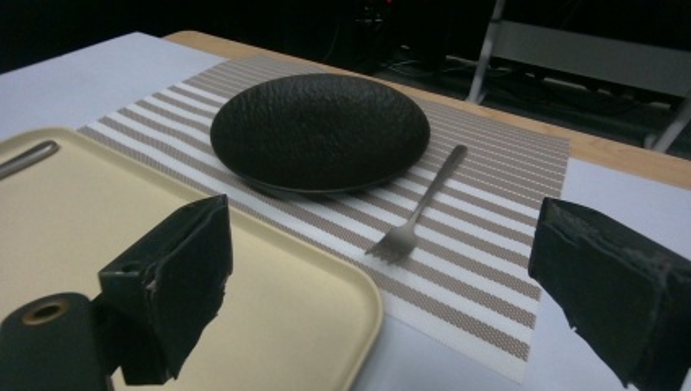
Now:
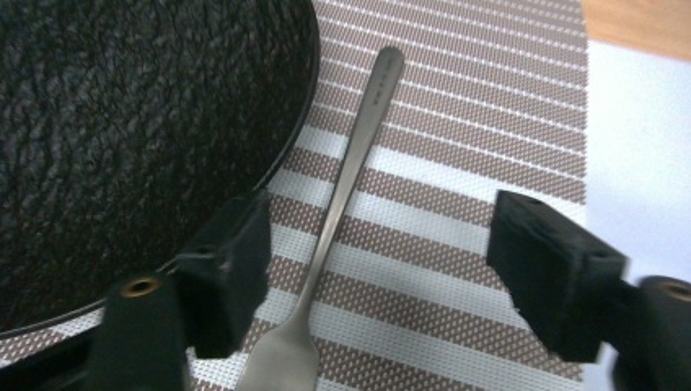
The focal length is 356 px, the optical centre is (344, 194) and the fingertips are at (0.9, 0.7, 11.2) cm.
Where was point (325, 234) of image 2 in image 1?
[423, 203]
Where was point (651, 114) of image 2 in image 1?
[599, 190]
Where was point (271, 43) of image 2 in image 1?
[408, 133]
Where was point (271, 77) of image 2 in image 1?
[407, 143]
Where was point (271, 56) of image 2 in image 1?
[408, 137]
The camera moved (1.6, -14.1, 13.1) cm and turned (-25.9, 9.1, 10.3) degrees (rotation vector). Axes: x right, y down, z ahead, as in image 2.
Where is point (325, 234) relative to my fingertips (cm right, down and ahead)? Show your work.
Match in image 1: (423, 203)
Lens distortion: small
Corrected for the turn = (423, 203) rotated by (25.9, -9.1, -10.3) degrees = (355, 24)
Shift in y = 24 - 234 = -210 px
Pixels from centre = 24 - 194 = -170 px
Depth = (focal length × move down - pixels from centre × move ahead) / shift = (356 × (-14.1) - (-170) × 13.1) / (-210) = (-5019.6 - (-2227)) / (-210) = -2792.6 / (-210) = 13.3 cm
Right of the camera = (x - centre x) × depth / focal length = (325 - 344) × 13.3 / 356 = -0.7 cm
Down from the camera = (y - centre y) × depth / focal length = (234 - 194) × 13.3 / 356 = 1.5 cm
Offset = (right, down, depth) - fingertips = (-0.7, 1.5, 13.3) - (0.9, 0.7, 11.2) = (-1.6, 0.8, 2.1) cm
Would the fingertips close on that exact spot? no
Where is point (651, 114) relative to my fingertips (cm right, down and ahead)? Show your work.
Match in image 1: (599, 190)
Lens distortion: small
Corrected for the turn = (599, 190) rotated by (25.9, -9.1, -10.3) degrees = (530, -19)
Shift in y = -19 - 114 = -133 px
Pixels from centre = -19 - 194 = -213 px
Depth = (focal length × move down - pixels from centre × move ahead) / shift = (356 × (-14.1) - (-213) × 13.1) / (-133) = (-5019.6 - (-2790.3)) / (-133) = -2229.3 / (-133) = 16.8 cm
Right of the camera = (x - centre x) × depth / focal length = (651 - 344) × 16.8 / 356 = 14.5 cm
Down from the camera = (y - centre y) × depth / focal length = (114 - 194) × 16.8 / 356 = -3.8 cm
Offset = (right, down, depth) - fingertips = (14.5, -3.8, 16.8) - (0.9, 0.7, 11.2) = (13.6, -4.5, 5.6) cm
Would the fingertips close on that exact spot? no
